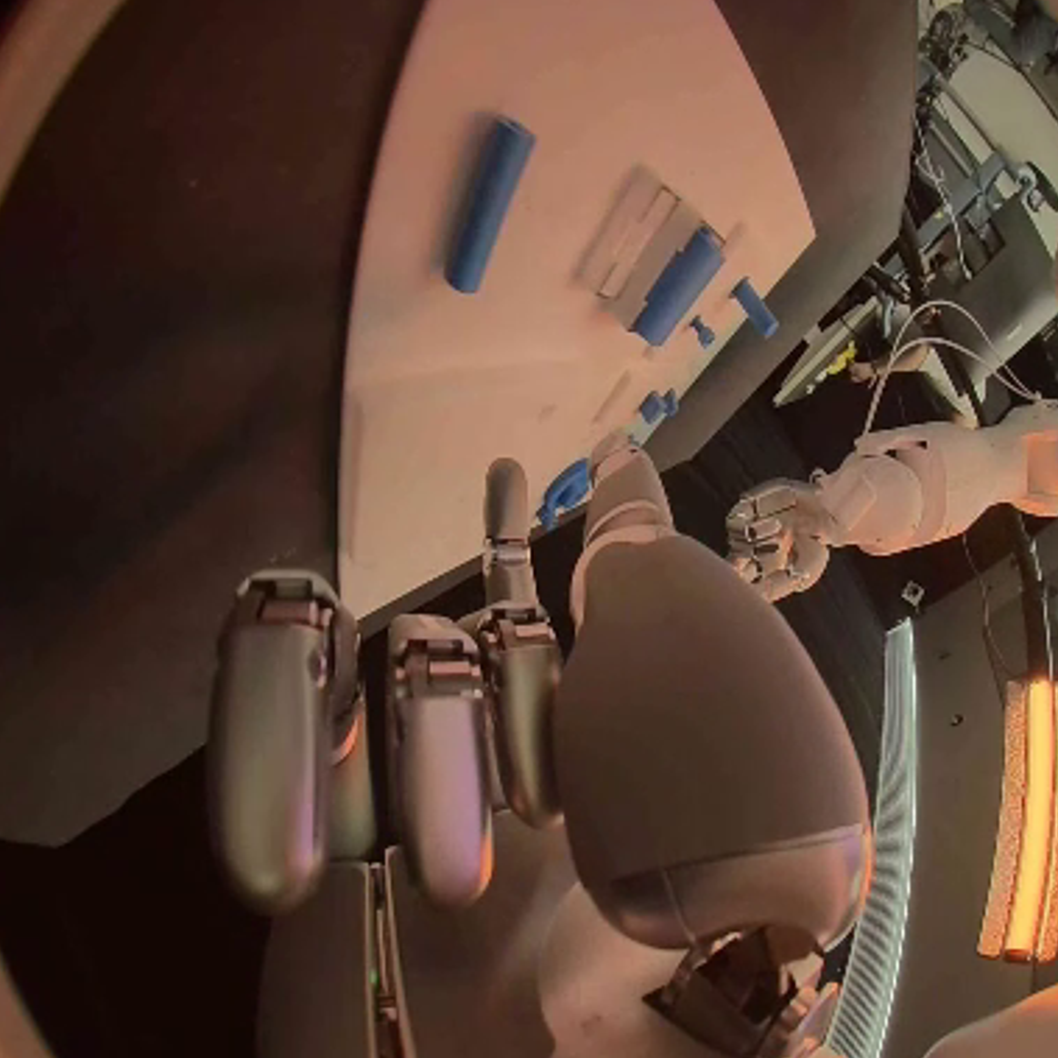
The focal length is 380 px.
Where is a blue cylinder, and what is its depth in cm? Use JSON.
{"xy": [696, 266], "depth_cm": 16.4}
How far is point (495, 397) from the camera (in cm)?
20.4
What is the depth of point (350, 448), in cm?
15.5
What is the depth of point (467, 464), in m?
0.247
